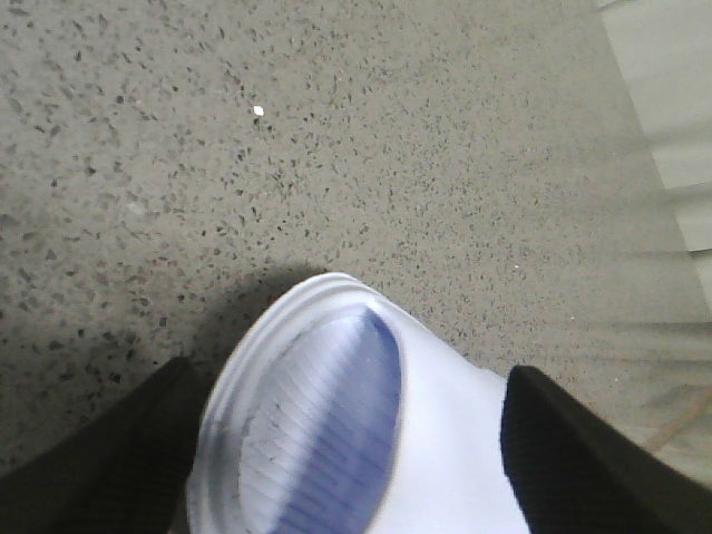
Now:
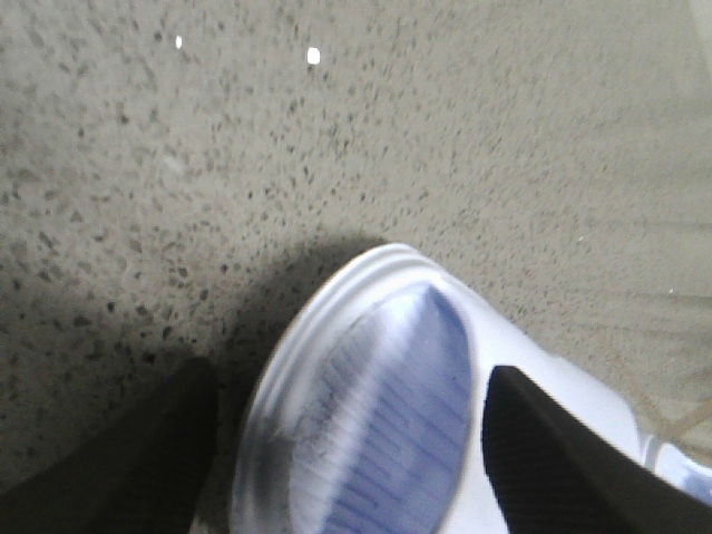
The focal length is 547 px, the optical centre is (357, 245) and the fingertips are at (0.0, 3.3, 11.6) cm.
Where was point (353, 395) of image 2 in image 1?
[299, 407]
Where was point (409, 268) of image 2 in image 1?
[346, 292]
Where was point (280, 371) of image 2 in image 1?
[229, 381]
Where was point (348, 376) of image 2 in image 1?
[293, 389]
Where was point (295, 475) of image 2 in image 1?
[246, 473]
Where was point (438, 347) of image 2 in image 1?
[379, 365]
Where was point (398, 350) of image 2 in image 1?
[340, 367]
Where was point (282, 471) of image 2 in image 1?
[232, 465]
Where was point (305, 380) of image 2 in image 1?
[251, 388]
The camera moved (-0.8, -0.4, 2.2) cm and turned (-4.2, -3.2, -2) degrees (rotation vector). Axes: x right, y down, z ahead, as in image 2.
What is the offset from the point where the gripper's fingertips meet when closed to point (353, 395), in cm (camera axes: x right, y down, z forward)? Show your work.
In image 1: (299, 407)
Lens distortion: small
Without the rotation = (299, 407) rotated by (4.2, 3.2, 2) degrees = (326, 362)
Disparity in y = 362 − 395 = -33 px
Pixels from centre = 362 − 245 = 117 px
Depth = (focal length × move down − pixels from centre × move ahead) / disparity = (547 × (-0.4) − 117 × 2.2) / (-33) = (-218.8 − 257.4) / (-33) = -476.2 / (-33) = 14.4 cm
Right of the camera = (x − centre x) × depth / focal length = (353 − 357) × 14.4 / 547 = -0.1 cm
Down from the camera = (y − centre y) × depth / focal length = (395 − 245) × 14.4 / 547 = 3.9 cm
Offset = (right, down, depth) − fingertips = (-0.1, 3.9, 14.4) − (0.0, 3.3, 11.6) = (-0.1, 0.6, 2.8) cm
Would the fingertips close on that exact spot? no
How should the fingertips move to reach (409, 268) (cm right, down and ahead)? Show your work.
In image 1: (346, 292)
Lens distortion: small
Without the rotation = (346, 292) rotated by (4.2, 3.2, 2) degrees = (376, 252)
Disparity in x = 376 − 409 = -33 px
Pixels from centre = 376 − 357 = 19 px
Depth = (focal length × move right − pixels from centre × move ahead) / disparity = (547 × (-0.8) − 19 × 2.2) / (-33) = (-437.6 − 41.8) / (-33) = -479.4 / (-33) = 14.5 cm
Right of the camera = (x − centre x) × depth / focal length = (409 − 357) × 14.5 / 547 = 1.4 cm
Down from the camera = (y − centre y) × depth / focal length = (268 − 245) × 14.5 / 547 = 0.6 cm
Offset = (right, down, depth) − fingertips = (1.4, 0.6, 14.5) − (0.0, 3.3, 11.6) = (1.4, -2.7, 2.9) cm
Would the fingertips close on that exact spot? no
